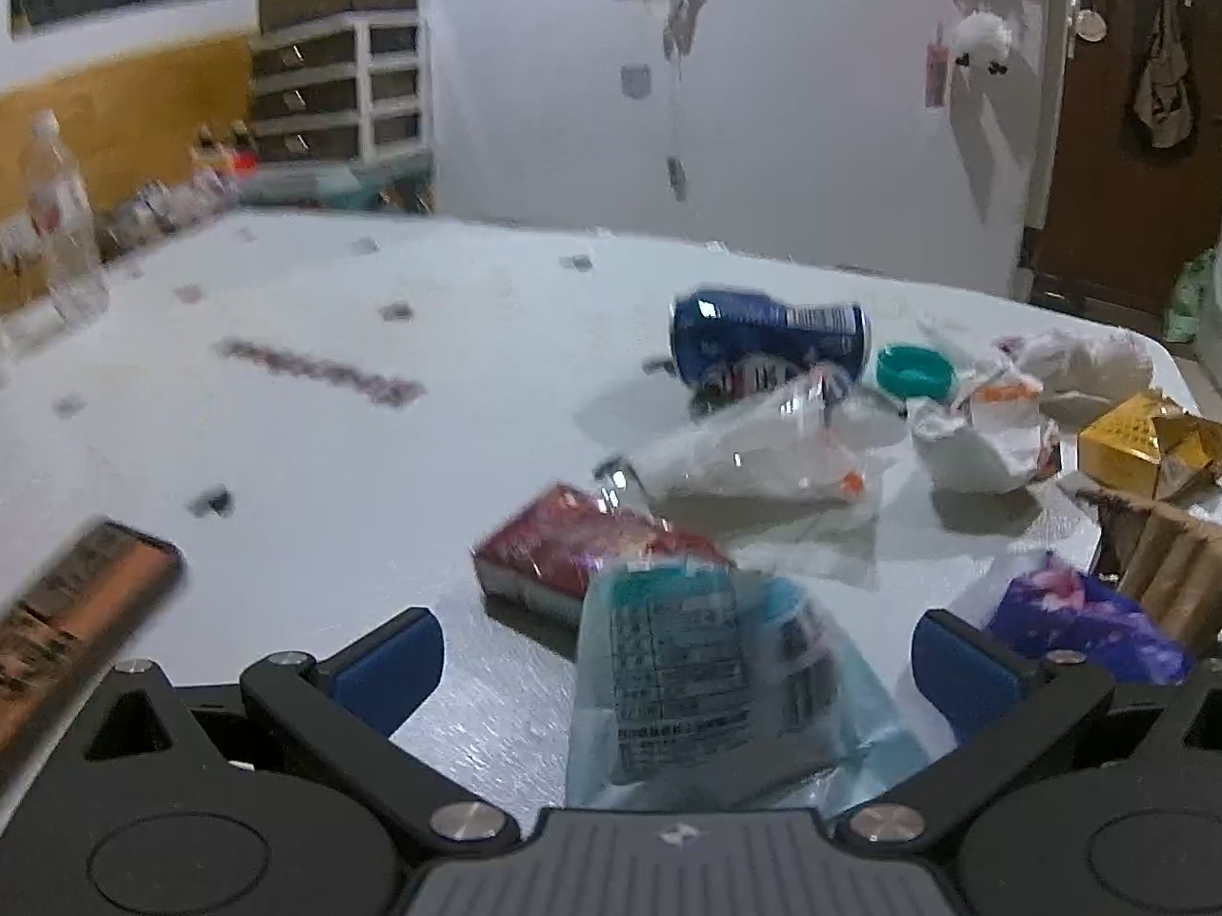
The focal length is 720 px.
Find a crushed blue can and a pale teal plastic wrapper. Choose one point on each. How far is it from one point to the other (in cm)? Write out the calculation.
Crushed blue can: pixel (734, 345), depth ≈ 37.3 cm
Pale teal plastic wrapper: pixel (718, 693), depth ≈ 17.9 cm
Difference in the image plane ≈ 12.1 cm
Depth difference = 37.3 - 17.9 = 19.4 cm
Total distance = sqrt(difference in the image plane^2 + depth difference^2) = sqrt(12.1^2 + 19.4^2) = 22.9 cm
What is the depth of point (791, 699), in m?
0.19
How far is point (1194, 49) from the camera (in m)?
2.03
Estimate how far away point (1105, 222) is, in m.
2.57
